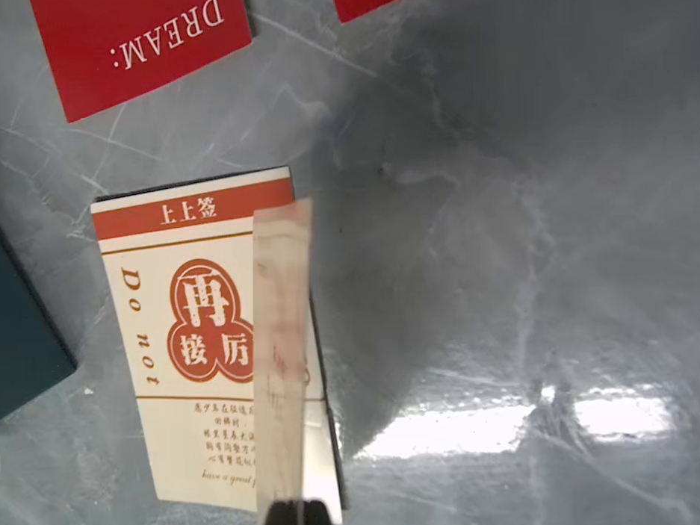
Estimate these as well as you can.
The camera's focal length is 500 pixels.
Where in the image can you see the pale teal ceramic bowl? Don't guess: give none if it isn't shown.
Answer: none
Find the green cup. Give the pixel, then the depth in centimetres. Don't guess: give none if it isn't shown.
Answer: none
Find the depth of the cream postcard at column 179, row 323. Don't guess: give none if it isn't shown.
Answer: 22.1 cm or so.
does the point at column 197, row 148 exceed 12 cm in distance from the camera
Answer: Yes.
